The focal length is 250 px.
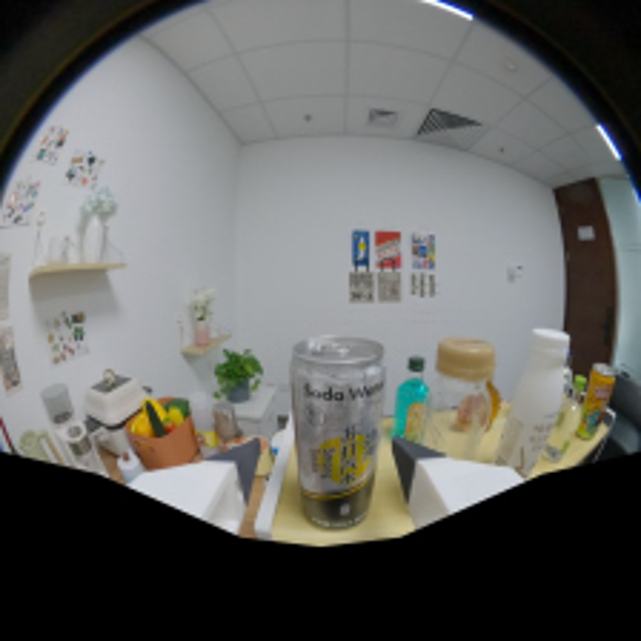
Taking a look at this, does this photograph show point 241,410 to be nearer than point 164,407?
No

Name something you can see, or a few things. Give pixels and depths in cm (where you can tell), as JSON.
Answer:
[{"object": "bench", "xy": [473, 447], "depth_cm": 12.7}, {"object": "soda water can", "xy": [339, 430]}]

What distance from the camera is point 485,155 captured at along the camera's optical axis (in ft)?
5.249

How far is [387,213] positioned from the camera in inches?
71.34

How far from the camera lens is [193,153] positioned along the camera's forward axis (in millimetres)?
1082

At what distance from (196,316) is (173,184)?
74.1 centimetres

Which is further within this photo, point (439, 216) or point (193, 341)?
point (439, 216)

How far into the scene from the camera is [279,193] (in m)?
1.835

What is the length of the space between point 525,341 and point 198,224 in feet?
9.816

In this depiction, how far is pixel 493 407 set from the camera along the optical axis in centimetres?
23.8

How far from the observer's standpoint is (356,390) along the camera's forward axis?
0.117 meters

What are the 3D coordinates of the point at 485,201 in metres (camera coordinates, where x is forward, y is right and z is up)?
(1.722, 1.513, 1.112)

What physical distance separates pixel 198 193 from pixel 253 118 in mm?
816

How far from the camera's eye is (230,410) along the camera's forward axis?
0.589m

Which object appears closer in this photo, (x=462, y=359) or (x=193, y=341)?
(x=462, y=359)

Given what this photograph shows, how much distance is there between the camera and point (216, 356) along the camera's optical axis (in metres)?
1.628

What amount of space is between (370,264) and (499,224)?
4.478ft

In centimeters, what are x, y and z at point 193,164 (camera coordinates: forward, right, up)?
(111.9, -76.0, 94.2)
